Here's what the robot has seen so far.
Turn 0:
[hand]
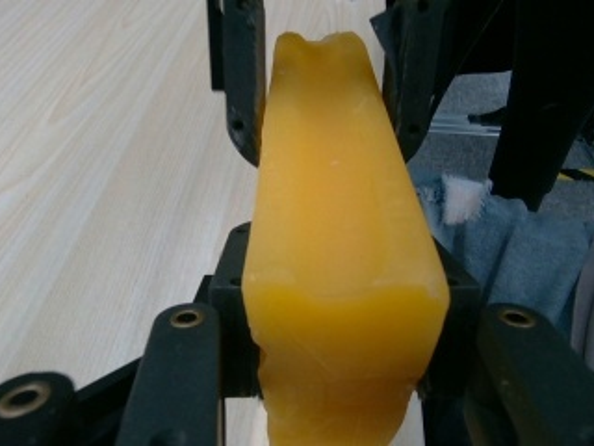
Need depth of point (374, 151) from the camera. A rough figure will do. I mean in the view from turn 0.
About 0.08 m

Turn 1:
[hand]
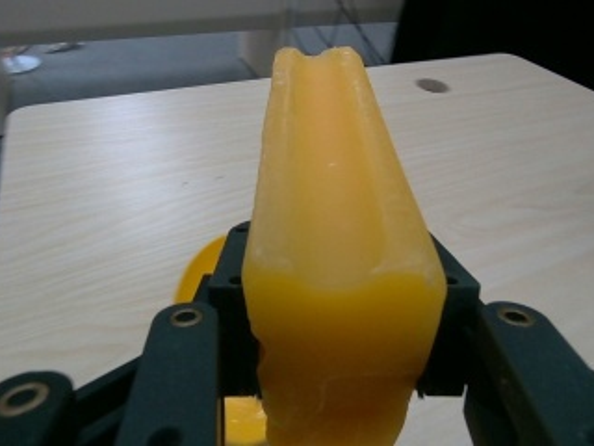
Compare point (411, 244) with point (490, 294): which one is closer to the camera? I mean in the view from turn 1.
Point (411, 244)

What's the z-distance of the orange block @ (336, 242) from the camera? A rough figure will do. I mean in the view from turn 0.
About 0.07 m

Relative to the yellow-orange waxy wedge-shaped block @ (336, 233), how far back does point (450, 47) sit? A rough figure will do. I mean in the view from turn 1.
About 1.04 m

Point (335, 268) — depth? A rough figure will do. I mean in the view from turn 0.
About 0.06 m

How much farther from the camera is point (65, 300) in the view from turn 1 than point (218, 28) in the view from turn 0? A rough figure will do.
0.16 m

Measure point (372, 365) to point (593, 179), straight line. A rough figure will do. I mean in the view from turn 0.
About 1.56 m

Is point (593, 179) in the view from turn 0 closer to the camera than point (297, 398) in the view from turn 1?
No

